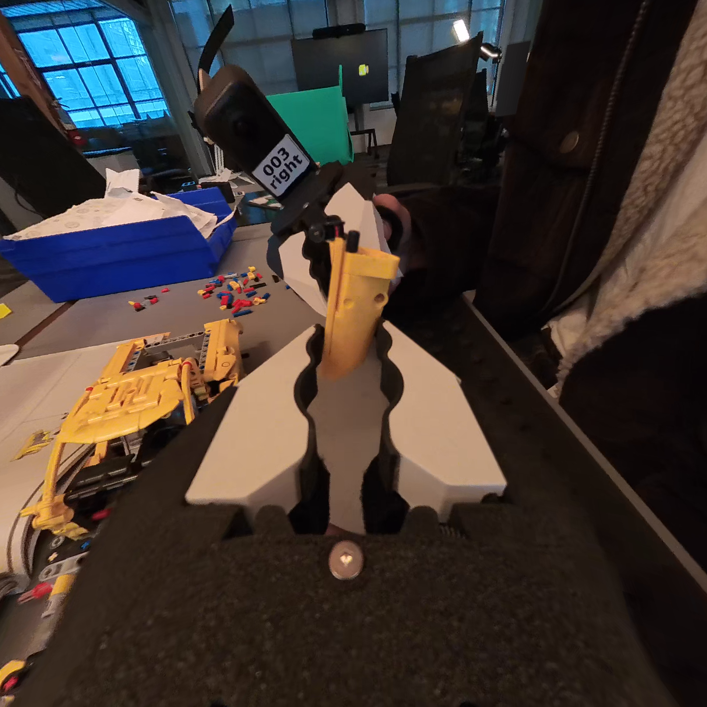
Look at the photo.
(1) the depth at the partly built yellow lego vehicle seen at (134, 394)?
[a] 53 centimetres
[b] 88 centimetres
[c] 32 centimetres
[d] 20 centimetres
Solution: d
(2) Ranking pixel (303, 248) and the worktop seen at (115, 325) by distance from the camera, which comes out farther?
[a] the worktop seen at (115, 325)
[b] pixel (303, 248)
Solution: a
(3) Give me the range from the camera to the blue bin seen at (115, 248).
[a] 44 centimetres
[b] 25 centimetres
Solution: a
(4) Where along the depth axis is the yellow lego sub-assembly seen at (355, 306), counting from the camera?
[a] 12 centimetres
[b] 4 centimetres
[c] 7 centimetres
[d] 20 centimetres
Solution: a
